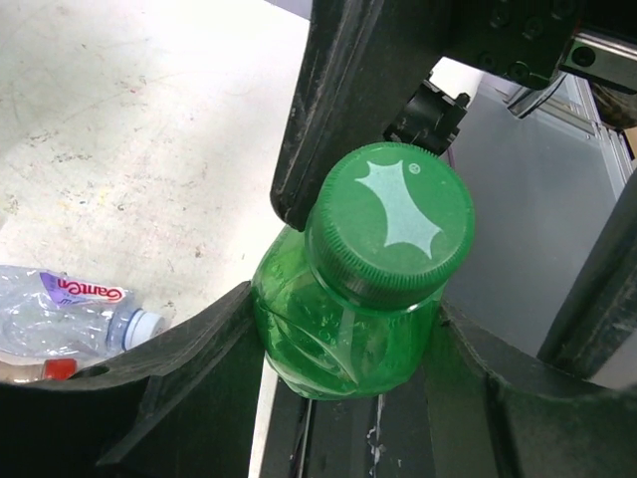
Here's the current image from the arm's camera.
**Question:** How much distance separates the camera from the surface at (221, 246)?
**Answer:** That's 43.1 cm.

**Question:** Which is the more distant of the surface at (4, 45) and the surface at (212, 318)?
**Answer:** The surface at (4, 45) is the more distant one.

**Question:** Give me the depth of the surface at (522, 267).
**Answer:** 56.1 cm, roughly.

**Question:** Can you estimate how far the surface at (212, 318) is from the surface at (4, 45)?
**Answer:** That's roughly 50.2 cm.

